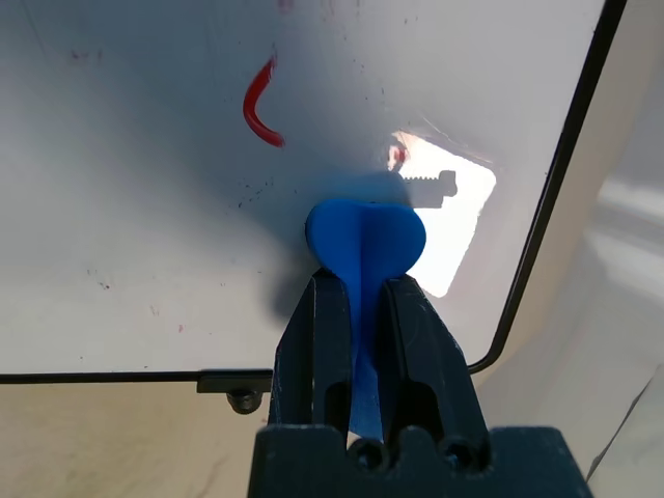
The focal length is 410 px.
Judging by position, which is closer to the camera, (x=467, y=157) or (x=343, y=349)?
(x=343, y=349)

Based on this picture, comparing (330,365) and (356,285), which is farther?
(356,285)

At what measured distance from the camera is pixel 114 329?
15.0 cm

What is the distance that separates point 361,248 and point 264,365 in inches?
3.17

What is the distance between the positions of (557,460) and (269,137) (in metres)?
0.10

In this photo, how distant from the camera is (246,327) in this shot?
0.16 metres

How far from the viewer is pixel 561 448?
63 mm

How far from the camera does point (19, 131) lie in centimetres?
11.1

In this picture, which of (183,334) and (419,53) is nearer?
(419,53)

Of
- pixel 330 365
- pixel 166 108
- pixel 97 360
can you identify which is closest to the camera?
pixel 330 365

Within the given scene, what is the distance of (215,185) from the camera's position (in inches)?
4.95

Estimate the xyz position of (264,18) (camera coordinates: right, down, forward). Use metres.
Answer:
(-0.016, -0.058, 0.103)

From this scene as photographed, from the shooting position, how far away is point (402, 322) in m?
0.10

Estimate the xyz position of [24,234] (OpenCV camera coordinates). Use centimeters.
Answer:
(-9.6, -0.4, 12.8)

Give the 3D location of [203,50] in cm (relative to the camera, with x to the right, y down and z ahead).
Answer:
(-3.2, -5.1, 10.5)

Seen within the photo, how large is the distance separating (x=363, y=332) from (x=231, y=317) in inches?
2.38

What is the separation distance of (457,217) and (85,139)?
121mm

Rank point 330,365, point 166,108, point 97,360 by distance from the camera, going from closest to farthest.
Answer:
point 330,365, point 166,108, point 97,360

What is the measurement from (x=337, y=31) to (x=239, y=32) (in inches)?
1.00

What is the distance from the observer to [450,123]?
0.415 feet

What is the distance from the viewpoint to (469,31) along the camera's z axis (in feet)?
0.36

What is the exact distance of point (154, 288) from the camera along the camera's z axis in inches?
5.63

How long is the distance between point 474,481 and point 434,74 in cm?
10.2
